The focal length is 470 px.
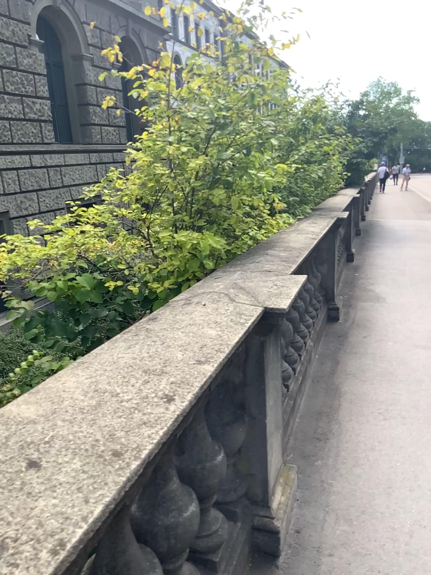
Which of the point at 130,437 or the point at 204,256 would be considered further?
the point at 204,256

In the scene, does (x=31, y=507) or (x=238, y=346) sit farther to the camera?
(x=238, y=346)

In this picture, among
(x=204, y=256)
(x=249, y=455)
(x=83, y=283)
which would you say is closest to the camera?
(x=249, y=455)

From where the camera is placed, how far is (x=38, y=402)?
0.90 m

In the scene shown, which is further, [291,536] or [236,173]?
[236,173]

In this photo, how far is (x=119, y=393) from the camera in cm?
94

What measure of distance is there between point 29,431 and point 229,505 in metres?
1.15

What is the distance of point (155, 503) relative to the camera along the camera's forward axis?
49.4 inches

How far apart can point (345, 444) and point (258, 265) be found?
1177 mm

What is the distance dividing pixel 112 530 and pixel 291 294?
1.03 m

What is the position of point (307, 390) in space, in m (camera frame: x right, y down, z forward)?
(0.64, 0.76, 3.26)

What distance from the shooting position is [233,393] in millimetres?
1728

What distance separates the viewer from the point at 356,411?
297 cm

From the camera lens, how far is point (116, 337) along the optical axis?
127cm

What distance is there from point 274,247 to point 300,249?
0.49 feet

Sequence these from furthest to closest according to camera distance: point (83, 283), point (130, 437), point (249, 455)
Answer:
point (83, 283) → point (249, 455) → point (130, 437)

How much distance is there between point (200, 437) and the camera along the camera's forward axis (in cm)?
149

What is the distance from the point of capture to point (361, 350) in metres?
3.96

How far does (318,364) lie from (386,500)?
1.60m

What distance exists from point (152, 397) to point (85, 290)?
1.97m

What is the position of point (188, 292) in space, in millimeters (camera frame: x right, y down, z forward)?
(-96, 40, 1750)

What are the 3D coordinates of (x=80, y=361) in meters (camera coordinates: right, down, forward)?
(-0.31, 0.19, 1.11)

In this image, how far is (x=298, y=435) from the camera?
273 centimetres
